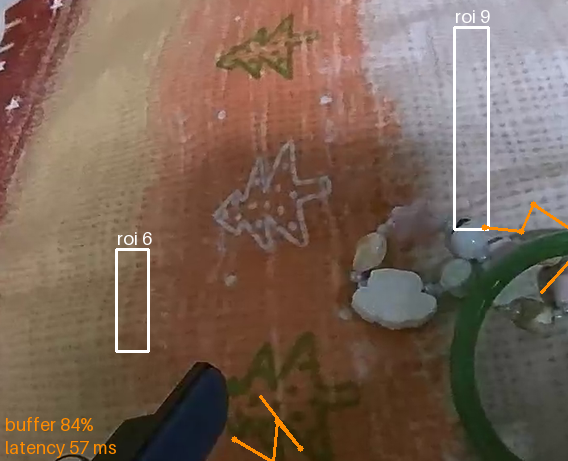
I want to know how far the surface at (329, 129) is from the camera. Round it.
7 in.
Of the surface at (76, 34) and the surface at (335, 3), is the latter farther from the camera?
No.
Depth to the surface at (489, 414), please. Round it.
4 in.
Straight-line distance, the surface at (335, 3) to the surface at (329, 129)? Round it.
3 in.
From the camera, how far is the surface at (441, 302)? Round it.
5 in.
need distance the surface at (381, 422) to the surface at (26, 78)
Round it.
11 in.
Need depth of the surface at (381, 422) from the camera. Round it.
5 in.
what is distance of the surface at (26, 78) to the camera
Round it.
10 in.
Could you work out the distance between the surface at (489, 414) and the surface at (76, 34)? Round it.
11 in.
